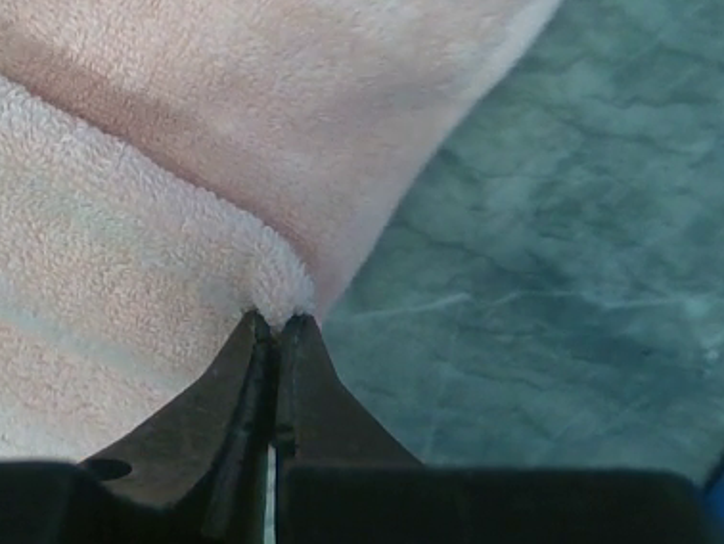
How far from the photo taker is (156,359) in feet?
0.565

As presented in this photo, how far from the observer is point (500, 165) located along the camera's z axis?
19.1 cm

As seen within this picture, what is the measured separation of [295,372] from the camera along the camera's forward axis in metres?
0.108

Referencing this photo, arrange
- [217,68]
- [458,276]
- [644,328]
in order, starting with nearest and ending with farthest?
1. [217,68]
2. [458,276]
3. [644,328]

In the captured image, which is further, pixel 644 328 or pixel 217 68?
pixel 644 328

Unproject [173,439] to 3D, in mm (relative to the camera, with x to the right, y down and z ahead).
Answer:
(-21, 19, 83)

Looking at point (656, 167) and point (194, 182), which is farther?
point (656, 167)

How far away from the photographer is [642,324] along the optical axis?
22.1 cm

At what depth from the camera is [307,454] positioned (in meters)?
0.081

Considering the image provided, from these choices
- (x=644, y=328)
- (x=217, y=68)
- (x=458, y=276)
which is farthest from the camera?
(x=644, y=328)

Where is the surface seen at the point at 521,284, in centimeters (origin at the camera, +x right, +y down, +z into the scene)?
(4.2, 0.3, 20.5)

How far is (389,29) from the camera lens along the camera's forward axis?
0.553ft

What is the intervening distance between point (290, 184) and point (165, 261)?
3.4 centimetres

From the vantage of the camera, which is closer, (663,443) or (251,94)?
(251,94)

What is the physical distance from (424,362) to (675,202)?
0.081 meters

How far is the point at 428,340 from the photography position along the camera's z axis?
203 mm

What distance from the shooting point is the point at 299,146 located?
174 mm

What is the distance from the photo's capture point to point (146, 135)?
6.53 inches

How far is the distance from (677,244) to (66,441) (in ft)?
0.556

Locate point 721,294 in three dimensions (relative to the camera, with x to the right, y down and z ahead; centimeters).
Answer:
(10.3, 0.6, 22.5)

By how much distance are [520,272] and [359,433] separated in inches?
4.92

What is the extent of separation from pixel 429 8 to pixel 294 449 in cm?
12.0

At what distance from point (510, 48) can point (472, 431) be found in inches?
4.13
